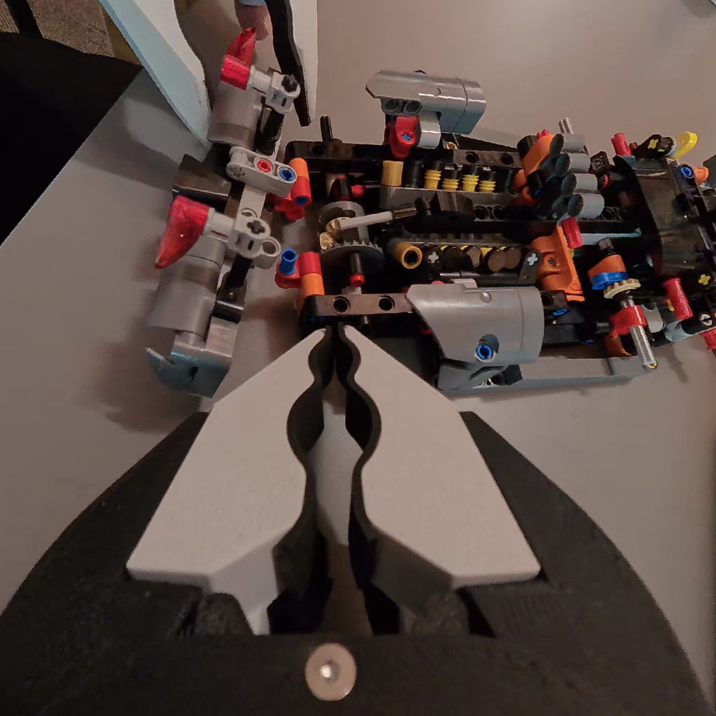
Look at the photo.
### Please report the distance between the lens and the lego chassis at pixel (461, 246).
15.9cm or so.

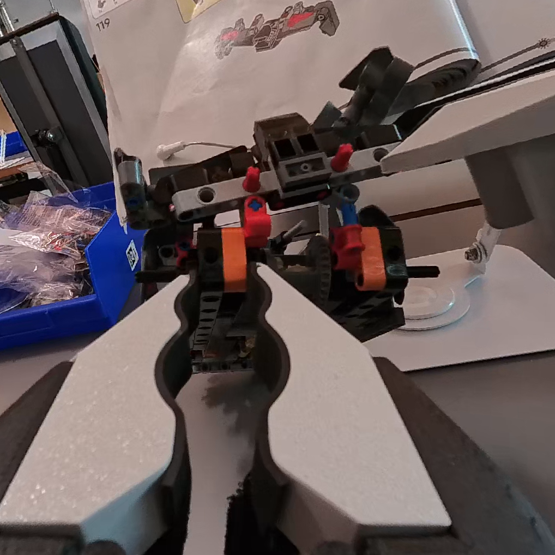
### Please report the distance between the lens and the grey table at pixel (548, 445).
27.6cm or so.

